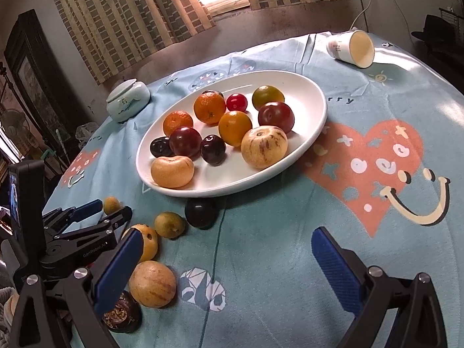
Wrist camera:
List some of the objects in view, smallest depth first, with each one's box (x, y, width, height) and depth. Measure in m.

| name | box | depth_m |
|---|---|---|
| mangosteen | [103, 290, 39, 43] | 0.126 |
| green fruit | [154, 212, 32, 27] | 0.177 |
| dark purple plum | [184, 198, 35, 31] | 0.177 |
| orange tangerine | [218, 111, 34, 36] | 0.208 |
| dark purple plum | [200, 135, 26, 31] | 0.216 |
| white oval plate | [136, 71, 191, 127] | 0.232 |
| green fruit | [252, 86, 33, 25] | 0.239 |
| white paper cup | [327, 30, 48, 38] | 0.253 |
| dark purple plum | [150, 136, 25, 22] | 0.254 |
| orange tangerine | [193, 91, 33, 33] | 0.267 |
| red cherry tomato | [226, 93, 22, 19] | 0.271 |
| orange tangerine | [163, 111, 31, 25] | 0.276 |
| white ceramic jar | [107, 79, 43, 43] | 0.472 |

